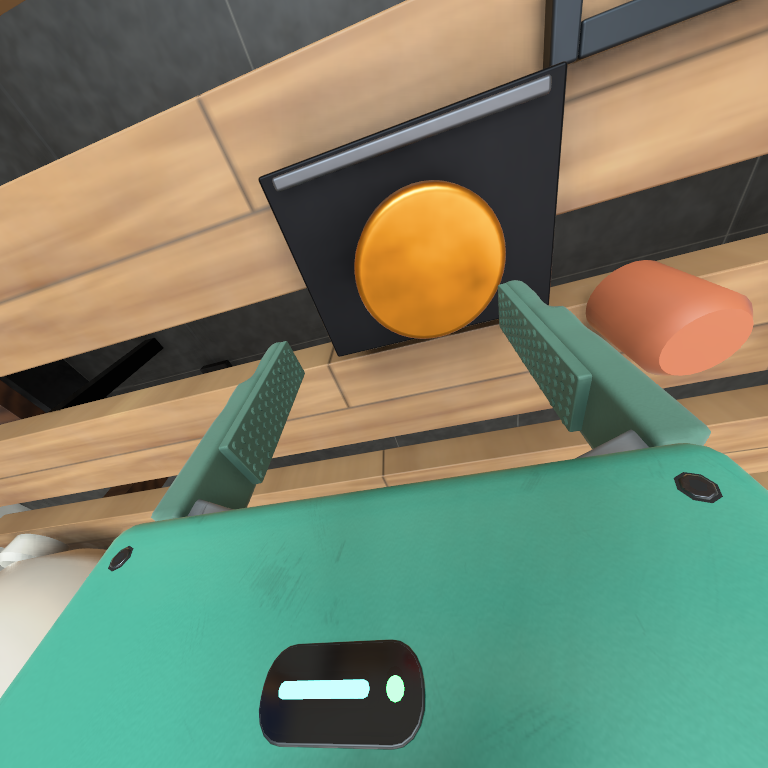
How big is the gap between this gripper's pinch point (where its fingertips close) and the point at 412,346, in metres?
0.15

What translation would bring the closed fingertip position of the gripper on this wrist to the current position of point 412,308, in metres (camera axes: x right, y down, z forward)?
(0.013, -0.018, 0.018)

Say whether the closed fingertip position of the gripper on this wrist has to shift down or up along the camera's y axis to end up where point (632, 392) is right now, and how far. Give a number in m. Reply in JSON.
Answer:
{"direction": "down", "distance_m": 0.027}

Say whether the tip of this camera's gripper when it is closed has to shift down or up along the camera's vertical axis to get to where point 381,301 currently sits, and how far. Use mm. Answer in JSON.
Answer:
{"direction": "up", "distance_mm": 21}

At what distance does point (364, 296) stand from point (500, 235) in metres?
0.07

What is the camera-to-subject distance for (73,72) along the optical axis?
66.9 centimetres

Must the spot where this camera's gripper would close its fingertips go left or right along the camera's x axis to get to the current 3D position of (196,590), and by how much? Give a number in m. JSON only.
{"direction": "left", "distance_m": 0.033}

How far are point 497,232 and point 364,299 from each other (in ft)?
0.24

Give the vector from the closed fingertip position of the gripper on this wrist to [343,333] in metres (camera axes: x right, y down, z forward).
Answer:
(-0.036, -0.015, 0.085)

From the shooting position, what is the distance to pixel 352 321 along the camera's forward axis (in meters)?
0.22

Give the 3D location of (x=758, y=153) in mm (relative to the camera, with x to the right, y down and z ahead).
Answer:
(251, -155, 191)

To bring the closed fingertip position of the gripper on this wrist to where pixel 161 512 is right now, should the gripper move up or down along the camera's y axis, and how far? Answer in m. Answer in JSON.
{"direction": "down", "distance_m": 0.060}

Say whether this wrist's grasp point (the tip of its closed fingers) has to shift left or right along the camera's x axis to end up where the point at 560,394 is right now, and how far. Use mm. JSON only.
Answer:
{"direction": "right", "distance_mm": 50}

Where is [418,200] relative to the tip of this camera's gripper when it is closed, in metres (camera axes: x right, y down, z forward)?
(0.012, -0.059, -0.014)

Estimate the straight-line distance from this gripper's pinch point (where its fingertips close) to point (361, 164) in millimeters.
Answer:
102

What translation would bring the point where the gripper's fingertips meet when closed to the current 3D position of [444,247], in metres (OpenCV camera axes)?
(0.027, -0.043, -0.002)

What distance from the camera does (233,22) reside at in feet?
2.03

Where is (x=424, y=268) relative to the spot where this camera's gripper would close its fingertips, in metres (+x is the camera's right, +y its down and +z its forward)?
(0.018, -0.035, 0.005)

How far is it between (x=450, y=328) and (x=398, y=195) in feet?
0.24

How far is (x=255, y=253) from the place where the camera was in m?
0.23
